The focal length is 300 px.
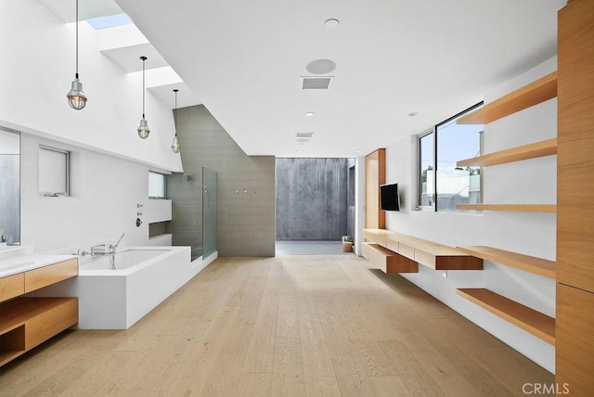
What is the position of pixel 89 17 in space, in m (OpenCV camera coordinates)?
(-2.39, -2.09, 3.44)

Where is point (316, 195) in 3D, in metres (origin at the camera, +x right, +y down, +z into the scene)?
(0.67, -0.11, 10.05)

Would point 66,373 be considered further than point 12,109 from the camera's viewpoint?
No

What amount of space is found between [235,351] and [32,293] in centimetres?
211

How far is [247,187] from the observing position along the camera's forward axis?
274 inches

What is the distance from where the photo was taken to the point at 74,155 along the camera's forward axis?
3.87 m

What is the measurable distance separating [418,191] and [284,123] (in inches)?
93.4

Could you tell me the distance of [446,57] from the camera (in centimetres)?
223

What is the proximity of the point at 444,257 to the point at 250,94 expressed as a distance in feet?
8.42

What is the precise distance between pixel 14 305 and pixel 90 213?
1592mm

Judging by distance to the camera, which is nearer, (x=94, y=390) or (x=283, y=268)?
(x=94, y=390)

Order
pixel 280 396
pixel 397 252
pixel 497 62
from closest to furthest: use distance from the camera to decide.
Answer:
pixel 280 396
pixel 497 62
pixel 397 252

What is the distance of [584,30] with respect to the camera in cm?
147

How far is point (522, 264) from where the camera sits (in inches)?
84.1

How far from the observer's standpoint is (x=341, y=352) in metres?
2.51

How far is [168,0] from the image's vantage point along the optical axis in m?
1.63

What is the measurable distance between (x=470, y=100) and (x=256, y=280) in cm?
380

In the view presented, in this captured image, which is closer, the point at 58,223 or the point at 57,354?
the point at 57,354

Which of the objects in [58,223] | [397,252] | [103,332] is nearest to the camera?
[103,332]

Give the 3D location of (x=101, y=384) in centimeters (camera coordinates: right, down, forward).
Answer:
(-136, 129, 208)

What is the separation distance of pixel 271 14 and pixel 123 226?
4.29 m

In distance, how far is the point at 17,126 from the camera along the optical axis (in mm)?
2770

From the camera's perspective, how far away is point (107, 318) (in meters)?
2.93
